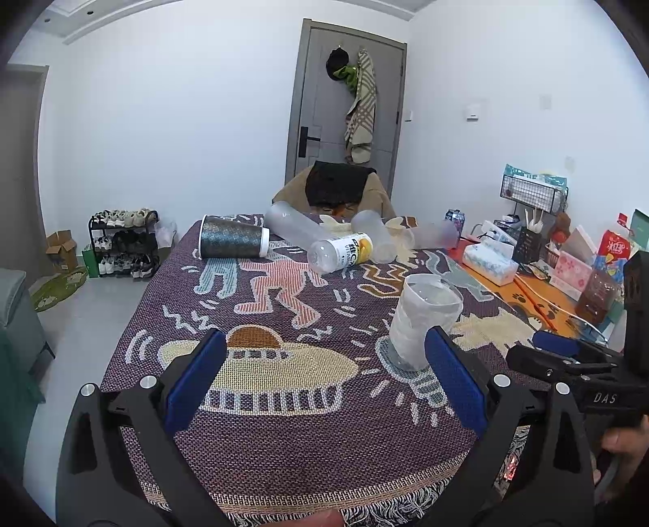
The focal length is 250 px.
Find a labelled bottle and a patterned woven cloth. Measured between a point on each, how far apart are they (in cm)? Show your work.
Labelled bottle: pixel (329, 255), depth ~ 44.6 cm
Patterned woven cloth: pixel (312, 418), depth ~ 20.3 cm
Gap in the image plane ~ 16.1 cm
Depth gap = 44.6 - 20.3 = 24.3 cm
Distance = sqrt(gap in the image plane**2 + depth gap**2) = sqrt(16.1**2 + 24.3**2) = 29.1 cm
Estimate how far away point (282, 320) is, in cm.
33.3
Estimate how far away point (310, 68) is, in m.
1.45
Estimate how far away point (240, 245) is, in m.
0.46
